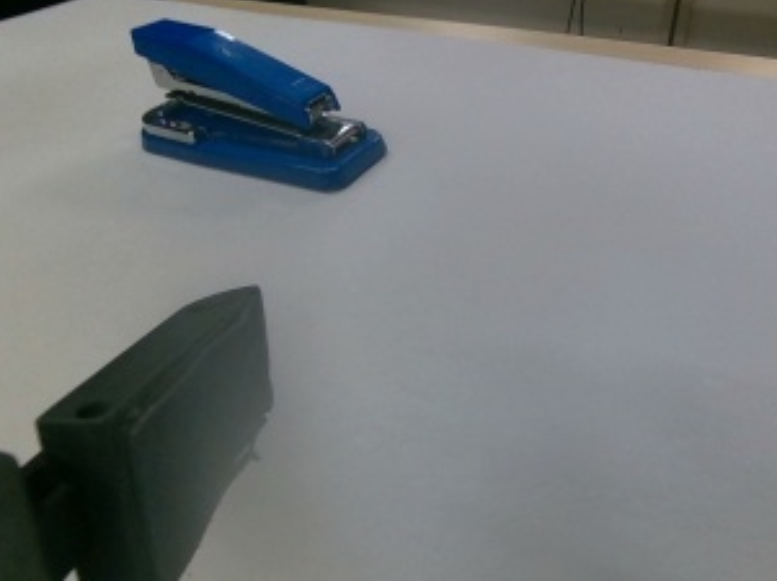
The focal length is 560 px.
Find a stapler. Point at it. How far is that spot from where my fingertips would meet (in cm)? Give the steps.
Where the fingertips would meet: pixel (518, 303), depth ≈ 11.2 cm
Stapler: pixel (243, 120), depth ≈ 27.6 cm
Forward = object depth − fingertip depth = 27.6 − 11.2 = 16.4 cm
Right of the fingertips ≈ -12.2 cm
Down from the fingertips ≈ -8.1 cm
Straight-line distance = √(forward² + right² + down²) = √(16.4² + (-12.2)² + (-8.1)²) = 22.0 cm
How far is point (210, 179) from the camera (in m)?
0.28
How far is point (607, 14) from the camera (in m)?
1.41
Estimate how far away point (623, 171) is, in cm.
27.0
